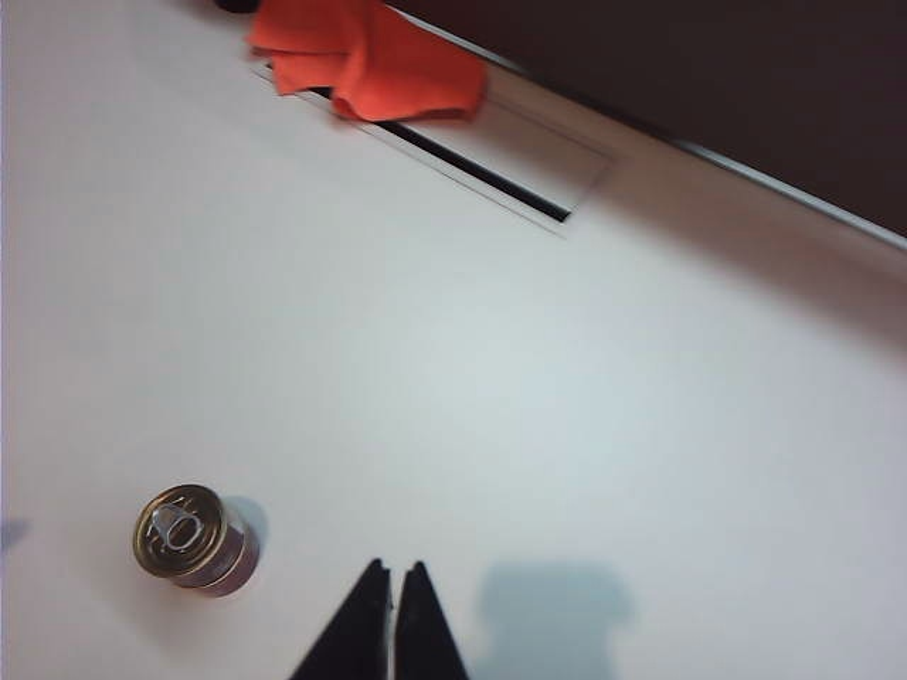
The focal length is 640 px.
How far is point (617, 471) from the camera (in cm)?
47.2
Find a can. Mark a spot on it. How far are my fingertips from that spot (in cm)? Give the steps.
Where the fingertips would meet: pixel (401, 588), depth ≈ 9.6 cm
Can: pixel (193, 541), depth ≈ 38.2 cm
Forward = object depth - fingertip depth = 38.2 - 9.6 = 28.6 cm
Right of the fingertips ≈ -14.9 cm
Down from the fingertips ≈ 8.3 cm
Total distance = √(forward² + right² + down²) = √(28.6² + (-14.9)² + 8.3²) = 33.3 cm
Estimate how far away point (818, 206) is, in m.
0.592
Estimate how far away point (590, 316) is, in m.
0.538
